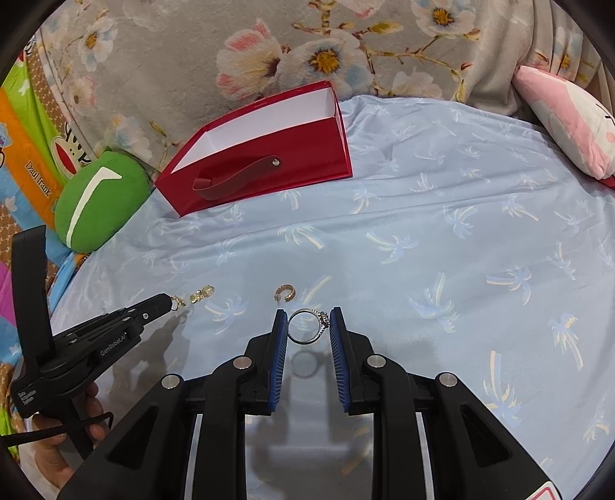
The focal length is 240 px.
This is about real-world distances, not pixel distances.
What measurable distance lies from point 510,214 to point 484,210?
3.6 centimetres

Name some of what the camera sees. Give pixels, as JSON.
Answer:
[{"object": "silver ring", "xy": [308, 326]}]

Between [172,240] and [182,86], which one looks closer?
[172,240]

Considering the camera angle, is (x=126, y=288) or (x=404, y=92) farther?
(x=404, y=92)

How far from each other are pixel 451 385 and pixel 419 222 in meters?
0.193

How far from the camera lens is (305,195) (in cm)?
31.1

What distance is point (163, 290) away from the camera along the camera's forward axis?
264mm

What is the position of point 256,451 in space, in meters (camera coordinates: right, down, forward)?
(-0.035, 0.129, 0.118)

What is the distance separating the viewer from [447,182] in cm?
26.0

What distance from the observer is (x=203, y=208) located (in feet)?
1.262

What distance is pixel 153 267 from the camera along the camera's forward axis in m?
0.310

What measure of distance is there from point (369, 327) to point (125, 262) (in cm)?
44.5

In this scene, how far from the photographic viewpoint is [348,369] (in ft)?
0.254

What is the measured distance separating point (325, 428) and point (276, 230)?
20.4cm

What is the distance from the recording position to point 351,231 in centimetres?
24.2

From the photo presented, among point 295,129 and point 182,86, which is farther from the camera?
point 182,86

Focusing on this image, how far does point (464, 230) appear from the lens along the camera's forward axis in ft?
0.663

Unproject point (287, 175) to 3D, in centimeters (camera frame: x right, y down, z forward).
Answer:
(-3.1, -11.9, 32.9)
